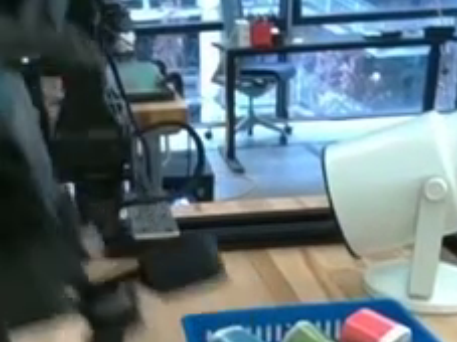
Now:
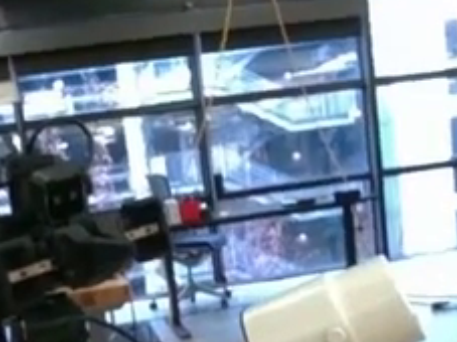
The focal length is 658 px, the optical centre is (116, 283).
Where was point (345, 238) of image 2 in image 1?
[426, 81]
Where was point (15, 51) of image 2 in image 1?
out of view
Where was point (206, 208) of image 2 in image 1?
[278, 33]
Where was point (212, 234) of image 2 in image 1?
[281, 63]
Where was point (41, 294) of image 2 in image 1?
[94, 112]
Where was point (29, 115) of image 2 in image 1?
out of view
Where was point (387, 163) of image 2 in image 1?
out of view
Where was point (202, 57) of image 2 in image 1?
out of view
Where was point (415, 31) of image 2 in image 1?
out of view
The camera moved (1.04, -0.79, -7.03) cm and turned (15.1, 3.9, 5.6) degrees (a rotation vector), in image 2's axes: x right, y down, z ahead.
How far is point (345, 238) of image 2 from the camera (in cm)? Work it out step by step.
Same point in image 1: (426, 81)
Lens distortion: small
Without the rotation = (426, 81) rotated by (-15.1, -3.9, -5.6) degrees = (348, 239)
Parallax in x = 348 - 345 = 3 px, too small to triangulate
Estimated depth ≈ 442.5 cm
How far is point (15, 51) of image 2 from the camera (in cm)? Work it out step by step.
Same point in image 1: out of view, so can't triangulate
Estimated depth ≈ 419.0 cm
